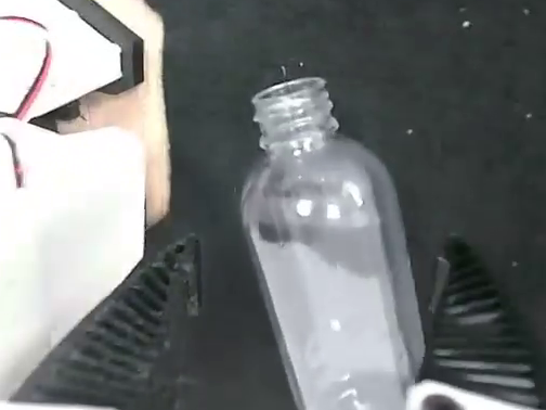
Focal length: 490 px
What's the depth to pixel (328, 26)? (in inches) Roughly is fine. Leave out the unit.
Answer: 5
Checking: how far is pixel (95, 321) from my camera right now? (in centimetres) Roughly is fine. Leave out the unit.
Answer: 10
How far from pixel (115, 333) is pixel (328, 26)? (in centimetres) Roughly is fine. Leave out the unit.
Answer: 9
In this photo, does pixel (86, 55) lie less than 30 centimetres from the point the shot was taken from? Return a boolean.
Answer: True
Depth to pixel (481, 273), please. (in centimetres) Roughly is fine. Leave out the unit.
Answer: 11
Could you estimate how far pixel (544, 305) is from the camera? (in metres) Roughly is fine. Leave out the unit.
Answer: 0.16
